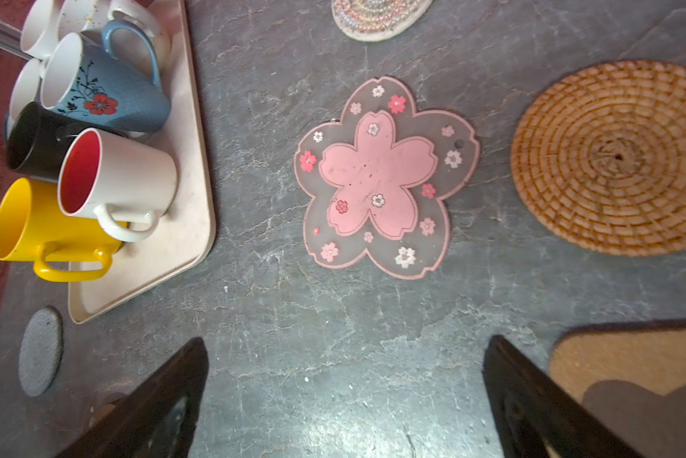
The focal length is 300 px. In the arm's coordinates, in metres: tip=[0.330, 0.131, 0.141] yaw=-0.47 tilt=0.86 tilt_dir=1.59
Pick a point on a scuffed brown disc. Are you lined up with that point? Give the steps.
Scuffed brown disc: at (638, 155)
Where the gripper would land, going straight down: (427, 312)
Error right in the picture ≈ 0.124 m
Error up in the picture ≈ 0.082 m
Picture right, in the arm's axes = (cos(yaw), sin(yaw)) = (cos(-0.47), sin(-0.47)) = (0.892, -0.453)
Picture up, in the arm's axes = (-sin(yaw), cos(yaw)) = (0.453, 0.892)
Move = error right * picture right + error up * picture up = 0.124 * (0.892, -0.453) + 0.082 * (0.453, 0.892) = (0.148, 0.017) m
New position = tip + move = (0.330, 0.131) + (0.148, 0.017) = (0.478, 0.148) m
Distance to move = sqrt(0.148^2 + 0.017^2) = 0.149 m
Lined up (within 0.02 m)? 0.149 >= 0.02, so no
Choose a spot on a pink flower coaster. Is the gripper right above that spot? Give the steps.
Pink flower coaster: at (380, 164)
Where the gripper would land, going straight down: (427, 312)
Error right in the picture ≈ -0.028 m
Error up in the picture ≈ 0.104 m
Picture right, in the arm's axes = (cos(yaw), sin(yaw)) = (cos(-0.47), sin(-0.47)) = (0.892, -0.453)
Picture up, in the arm's axes = (-sin(yaw), cos(yaw)) = (0.453, 0.892)
Move = error right * picture right + error up * picture up = -0.028 * (0.892, -0.453) + 0.104 * (0.453, 0.892) = (0.022, 0.105) m
New position = tip + move = (0.330, 0.131) + (0.022, 0.105) = (0.352, 0.236) m
Distance to move = sqrt(0.022^2 + 0.105^2) = 0.107 m
Lined up (within 0.02 m)? 0.107 >= 0.02, so no
